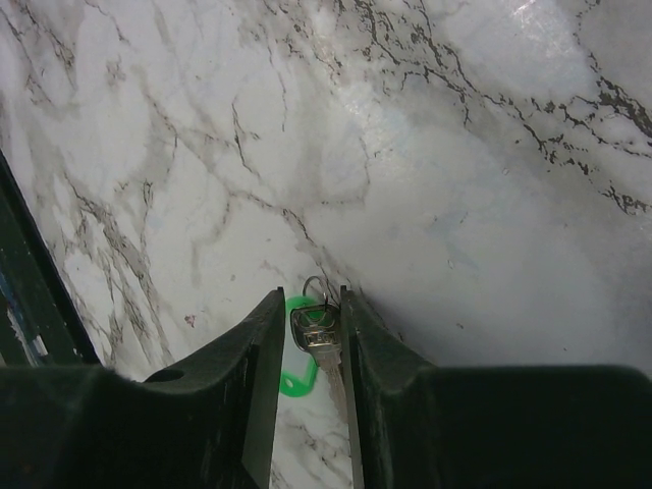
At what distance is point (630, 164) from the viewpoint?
0.332 feet

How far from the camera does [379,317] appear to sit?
0.486ft

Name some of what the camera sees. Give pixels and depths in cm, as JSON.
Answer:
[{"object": "key", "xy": [316, 334], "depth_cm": 15.6}]

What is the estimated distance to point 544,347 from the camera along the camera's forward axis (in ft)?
0.396

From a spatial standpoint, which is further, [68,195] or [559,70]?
[68,195]

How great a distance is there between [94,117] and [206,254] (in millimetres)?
104

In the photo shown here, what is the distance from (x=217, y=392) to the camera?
6.2cm

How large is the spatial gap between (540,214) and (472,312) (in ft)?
0.122

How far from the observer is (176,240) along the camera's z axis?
0.200 metres

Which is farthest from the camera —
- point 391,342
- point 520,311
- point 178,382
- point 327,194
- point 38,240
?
point 38,240

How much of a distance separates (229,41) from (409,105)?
0.081m

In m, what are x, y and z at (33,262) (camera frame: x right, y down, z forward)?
(-0.219, 0.012, 0.293)

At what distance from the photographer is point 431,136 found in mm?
125

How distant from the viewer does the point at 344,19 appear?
0.433 ft

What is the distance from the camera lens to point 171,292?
0.689 feet

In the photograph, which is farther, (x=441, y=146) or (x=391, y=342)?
(x=441, y=146)

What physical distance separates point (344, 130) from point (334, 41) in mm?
30

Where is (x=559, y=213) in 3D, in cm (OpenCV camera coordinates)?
(6.5, -0.9, 11.1)
